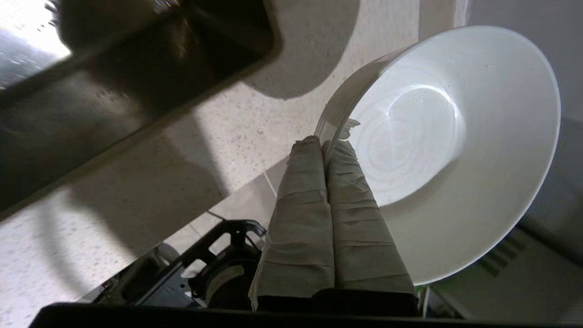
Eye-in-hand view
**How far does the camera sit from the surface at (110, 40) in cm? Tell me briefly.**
Roughly 34.7 cm from the viewpoint.

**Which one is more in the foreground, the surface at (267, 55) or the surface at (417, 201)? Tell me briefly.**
It's the surface at (417, 201).

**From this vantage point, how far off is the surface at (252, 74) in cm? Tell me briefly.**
25.2 cm from the camera.

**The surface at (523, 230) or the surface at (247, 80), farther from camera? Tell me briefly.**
The surface at (523, 230), by depth.

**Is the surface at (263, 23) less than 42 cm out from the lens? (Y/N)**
Y

